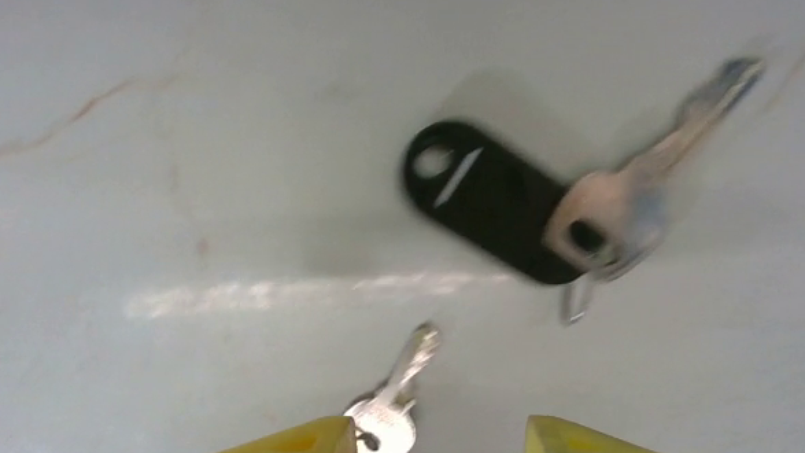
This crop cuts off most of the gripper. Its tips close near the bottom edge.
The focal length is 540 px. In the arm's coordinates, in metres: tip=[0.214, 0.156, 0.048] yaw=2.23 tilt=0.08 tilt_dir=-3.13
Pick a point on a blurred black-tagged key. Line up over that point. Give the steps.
Blurred black-tagged key: pixel (495, 203)
Spot straight below the gripper: (434, 335)
Error right in the picture ≈ 0.013 m
Error up in the picture ≈ 0.033 m
Picture right, in the arm's axes = (cos(yaw), sin(yaw)) = (cos(2.23), sin(2.23)) = (-0.612, 0.790)
Picture up, in the arm's axes = (-sin(yaw), cos(yaw)) = (-0.790, -0.612)
Move = error right · picture right + error up · picture up = 0.013 · (-0.612, 0.790) + 0.033 · (-0.790, -0.612) = (-0.034, -0.010) m
Goal = tip + move = (0.214, 0.156) + (-0.034, -0.010) = (0.180, 0.146) m
Length of the move = √((-0.034)² + (-0.010)²) = 0.035 m
Lined up already (within 0.02 m)? 0.035 ≥ 0.02, so no
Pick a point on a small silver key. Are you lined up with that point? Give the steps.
Small silver key: pixel (388, 411)
Spot straight below the gripper: (434, 335)
Error right in the picture ≈ -0.011 m
Error up in the picture ≈ -0.022 m
Picture right, in the arm's axes = (cos(yaw), sin(yaw)) = (cos(2.23), sin(2.23)) = (-0.612, 0.790)
Picture up, in the arm's axes = (-sin(yaw), cos(yaw)) = (-0.790, -0.612)
Move = error right · picture right + error up · picture up = -0.011 · (-0.612, 0.790) + (-0.022) · (-0.790, -0.612) = (0.024, 0.005) m
Goal = tip + move = (0.214, 0.156) + (0.024, 0.005) = (0.238, 0.161) m
Length of the move = √(0.024² + 0.005²) = 0.025 m
Lined up (within 0.02 m)? 0.025 ≥ 0.02, so no
